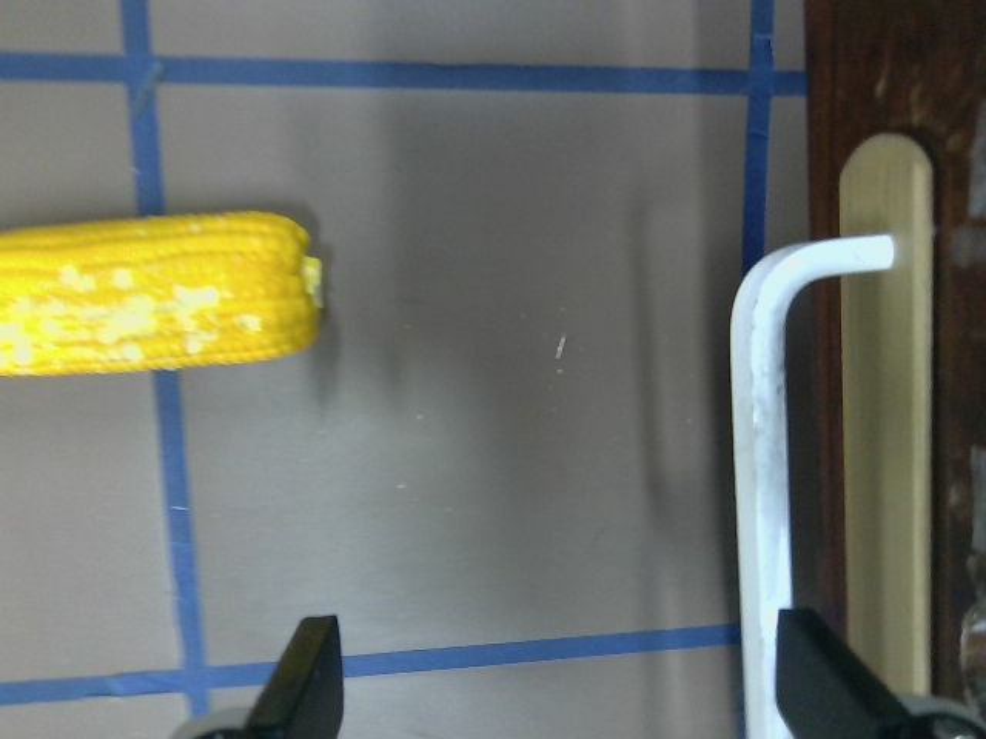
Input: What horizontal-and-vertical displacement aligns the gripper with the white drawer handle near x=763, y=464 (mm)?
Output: Right by 47mm / up by 37mm.
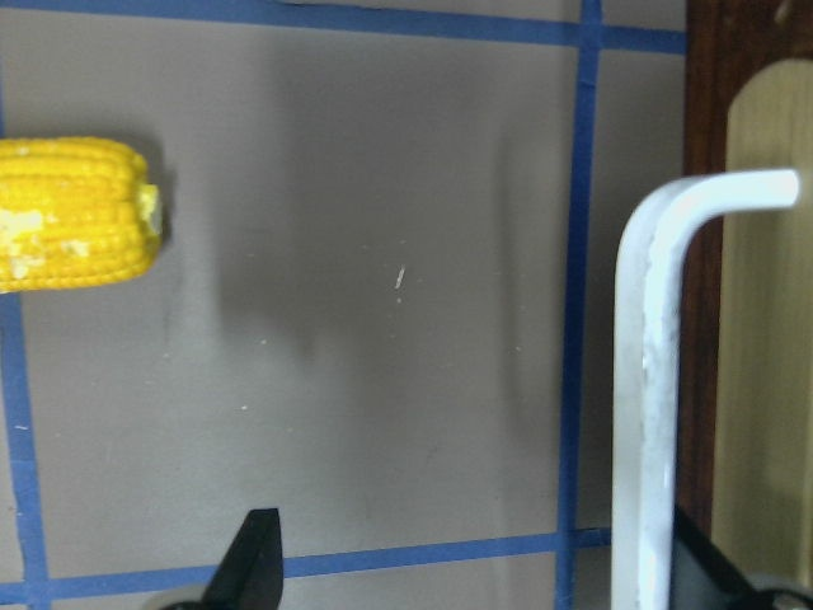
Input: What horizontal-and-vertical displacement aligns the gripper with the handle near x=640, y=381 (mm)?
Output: Right by 42mm / up by 42mm.
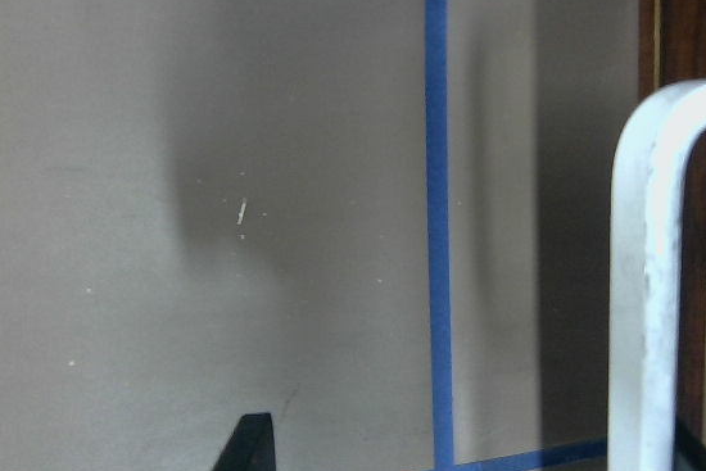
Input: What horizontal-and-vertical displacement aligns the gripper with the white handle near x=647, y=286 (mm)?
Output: Right by 45mm / up by 42mm.
